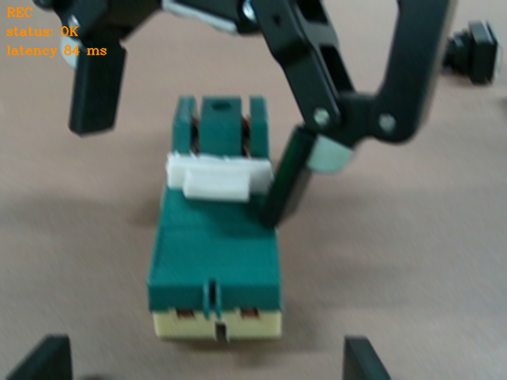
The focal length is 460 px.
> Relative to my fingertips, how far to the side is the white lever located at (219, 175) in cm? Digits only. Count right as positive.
0.4
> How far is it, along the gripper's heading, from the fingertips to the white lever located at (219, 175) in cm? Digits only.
0.6
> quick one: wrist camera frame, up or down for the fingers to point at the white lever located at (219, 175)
up
